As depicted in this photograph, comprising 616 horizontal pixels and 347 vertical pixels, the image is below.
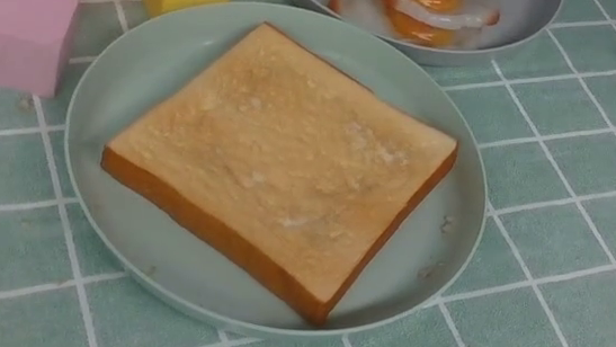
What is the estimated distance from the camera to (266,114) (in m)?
0.467

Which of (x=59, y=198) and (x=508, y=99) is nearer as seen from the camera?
(x=59, y=198)

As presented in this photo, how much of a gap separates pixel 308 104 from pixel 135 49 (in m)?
0.093

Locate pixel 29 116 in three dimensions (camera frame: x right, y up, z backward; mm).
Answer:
(-131, 27, -486)

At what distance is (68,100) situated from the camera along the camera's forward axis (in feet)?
1.631

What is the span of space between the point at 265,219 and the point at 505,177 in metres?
0.170

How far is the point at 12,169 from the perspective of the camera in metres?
0.464

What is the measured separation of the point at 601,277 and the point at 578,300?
0.078ft

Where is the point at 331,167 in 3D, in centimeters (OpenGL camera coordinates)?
(1.1, 0.3, -45.7)

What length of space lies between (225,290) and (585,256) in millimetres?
195

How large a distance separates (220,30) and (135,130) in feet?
0.307

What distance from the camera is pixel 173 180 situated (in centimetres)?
43.7

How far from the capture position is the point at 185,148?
1.471 ft

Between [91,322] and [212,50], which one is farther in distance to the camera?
[212,50]

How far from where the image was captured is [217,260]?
1.480ft

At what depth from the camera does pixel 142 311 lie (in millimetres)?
432

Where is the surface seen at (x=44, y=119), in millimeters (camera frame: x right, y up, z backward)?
(-125, 26, -487)

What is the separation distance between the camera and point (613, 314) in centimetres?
50.0

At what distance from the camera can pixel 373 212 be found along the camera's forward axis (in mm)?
452

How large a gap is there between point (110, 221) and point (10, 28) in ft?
0.329

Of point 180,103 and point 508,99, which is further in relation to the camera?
point 508,99
